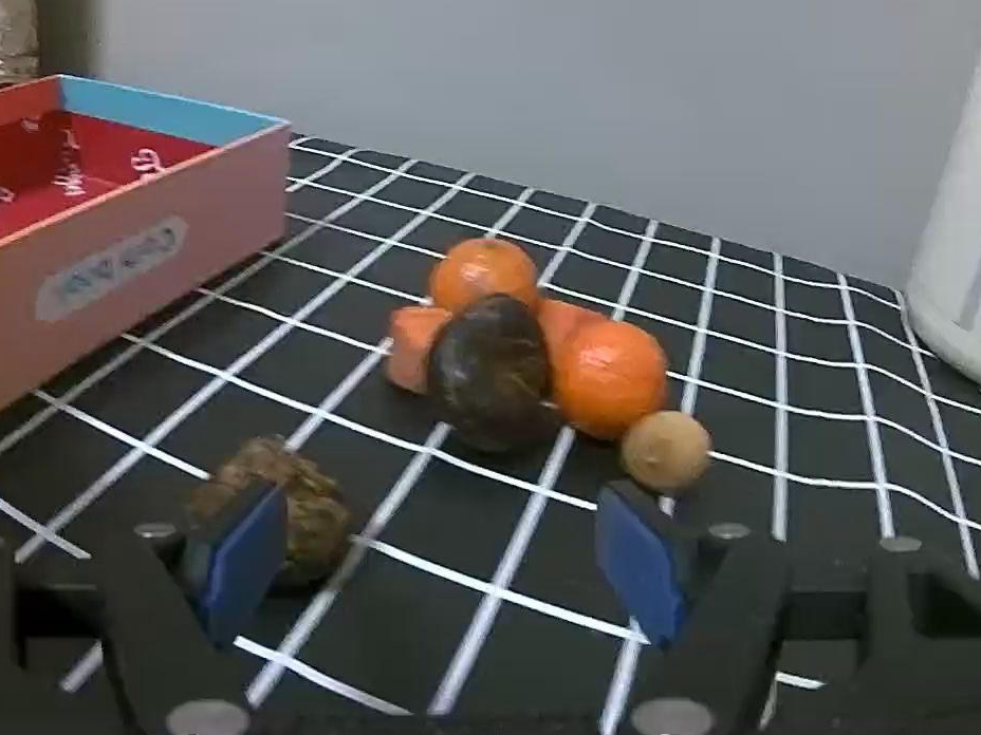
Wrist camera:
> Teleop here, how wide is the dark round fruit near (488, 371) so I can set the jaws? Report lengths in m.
The width of the dark round fruit near (488, 371) is 0.042 m.
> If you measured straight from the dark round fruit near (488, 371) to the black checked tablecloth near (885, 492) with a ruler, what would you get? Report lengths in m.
Measured point to point, the dark round fruit near (488, 371) and the black checked tablecloth near (885, 492) are 0.148 m apart.
